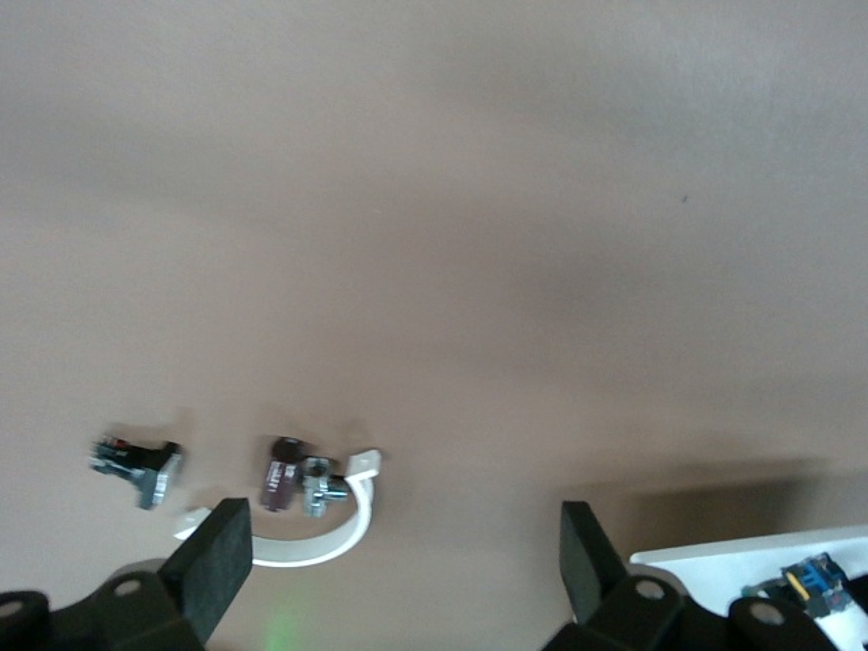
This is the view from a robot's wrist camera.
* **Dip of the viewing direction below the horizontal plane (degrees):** 59°
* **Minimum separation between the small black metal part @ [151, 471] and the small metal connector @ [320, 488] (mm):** 101mm
